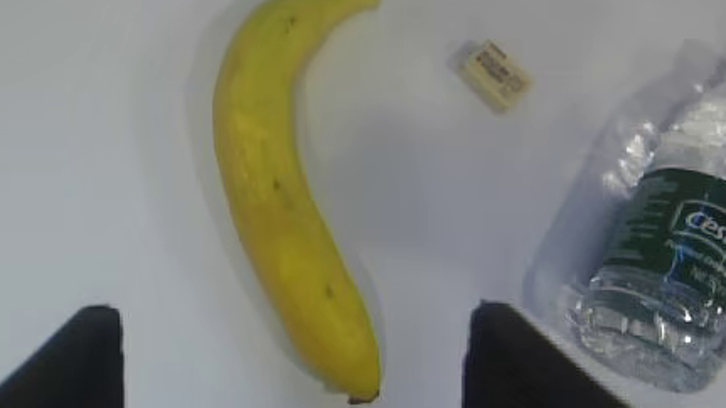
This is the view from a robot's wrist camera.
So is the bottle @ x=659, y=309 closer to the fingertips, or the yellow banana @ x=285, y=233?
yellow banana
